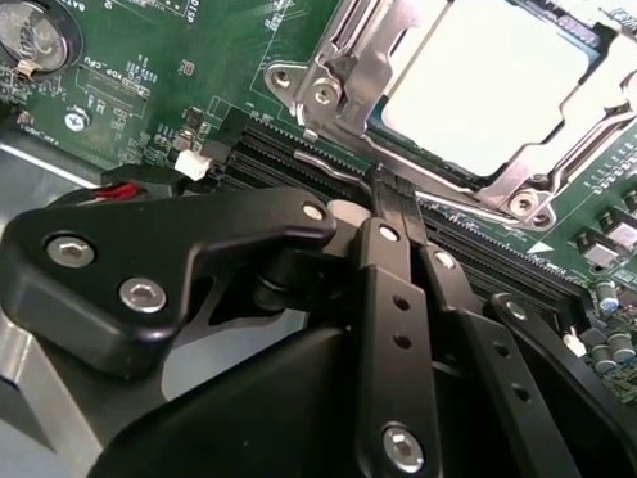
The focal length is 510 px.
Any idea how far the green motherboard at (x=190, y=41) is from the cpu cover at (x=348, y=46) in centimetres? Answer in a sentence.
distance from the green motherboard at (x=190, y=41) to the cpu cover at (x=348, y=46) is roughly 4.6 cm
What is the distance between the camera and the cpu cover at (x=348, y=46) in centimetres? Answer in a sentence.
The cpu cover at (x=348, y=46) has a depth from the camera of 12.9 cm.
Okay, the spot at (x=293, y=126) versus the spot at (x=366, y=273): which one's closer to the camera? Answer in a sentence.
Between the spot at (x=293, y=126) and the spot at (x=366, y=273), the one that comes first in depth is the spot at (x=366, y=273).
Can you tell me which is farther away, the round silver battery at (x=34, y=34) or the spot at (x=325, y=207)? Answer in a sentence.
Given the round silver battery at (x=34, y=34) and the spot at (x=325, y=207), the farther one from the lens is the round silver battery at (x=34, y=34).
